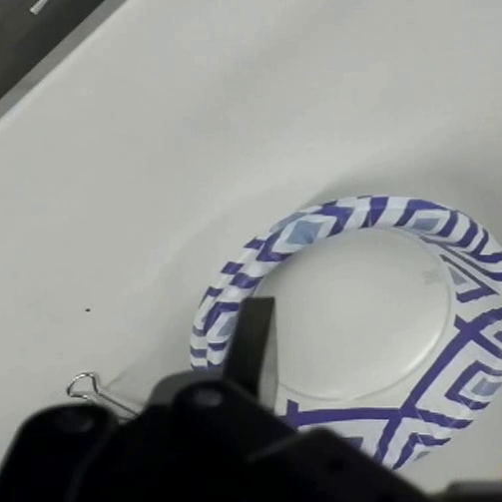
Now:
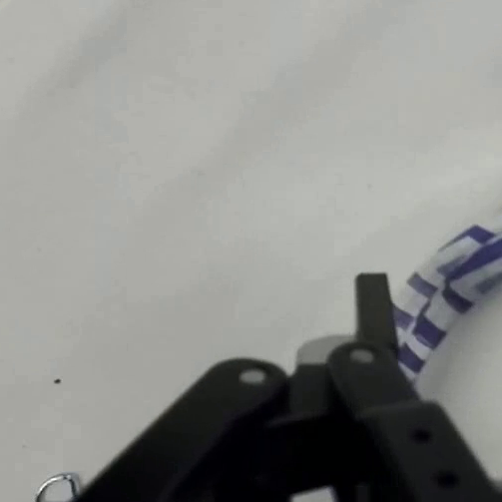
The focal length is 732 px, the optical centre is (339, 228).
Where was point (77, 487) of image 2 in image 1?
[96, 384]
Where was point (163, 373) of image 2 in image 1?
[161, 307]
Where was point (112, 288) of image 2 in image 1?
[130, 250]
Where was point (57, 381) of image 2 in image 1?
[86, 310]
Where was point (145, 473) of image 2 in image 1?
on the gripper
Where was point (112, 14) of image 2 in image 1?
[143, 73]
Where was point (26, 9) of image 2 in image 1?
[85, 67]
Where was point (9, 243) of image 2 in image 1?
[61, 218]
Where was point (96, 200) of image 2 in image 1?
[123, 192]
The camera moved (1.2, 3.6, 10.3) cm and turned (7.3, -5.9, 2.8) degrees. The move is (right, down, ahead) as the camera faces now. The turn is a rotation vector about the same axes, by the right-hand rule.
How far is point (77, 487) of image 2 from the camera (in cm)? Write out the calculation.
In image 1: (96, 384)
Lens distortion: small
Corrected for the turn = (96, 384) rotated by (-7.3, 5.9, -2.8) degrees = (180, 489)
Shift in x = 180 - 77 = 103 px
Pixels from centre = 180 - 339 = -159 px
Depth = (focal length × move right - pixels from centre × move ahead) / shift = (732 × 1.2 - (-159) × 10.3) / 103 = (878.4 - (-1637.7)) / 103 = 2516.1 / 103 = 24.4 cm
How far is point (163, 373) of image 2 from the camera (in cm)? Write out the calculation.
In image 1: (161, 307)
Lens distortion: small
Corrected for the turn = (161, 307) rotated by (-7.3, 5.9, -2.8) degrees = (242, 408)
Shift in x = 242 - 163 = 79 px
Pixels from centre = 242 - 339 = -97 px
Depth = (focal length × move right - pixels from centre × move ahead) / shift = (732 × 1.2 - (-97) × 10.3) / 79 = (878.4 - (-999.1)) / 79 = 1877.5 / 79 = 23.8 cm
